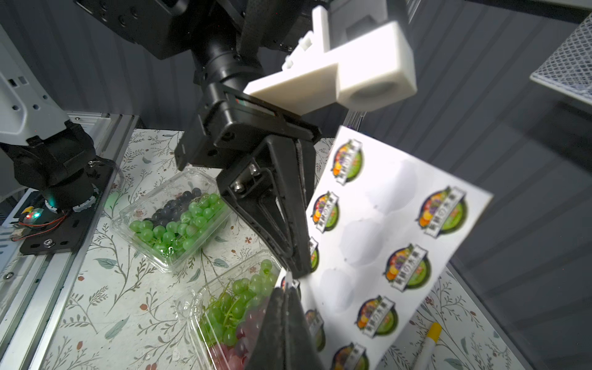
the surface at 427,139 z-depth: 56.6 centimeters.
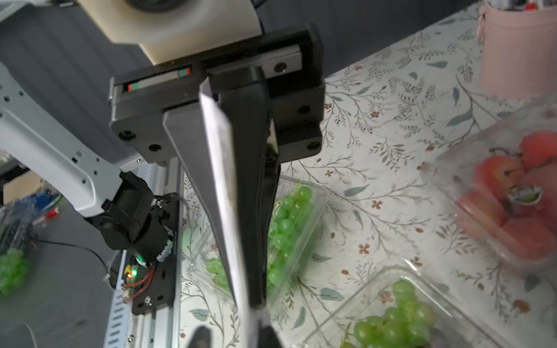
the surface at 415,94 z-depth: 52.3 centimeters.
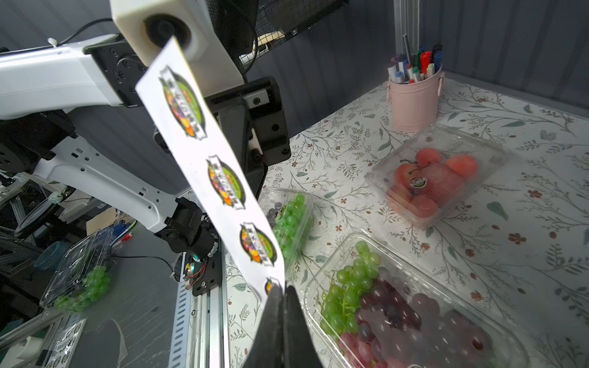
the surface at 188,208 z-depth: 44.8 centimeters.
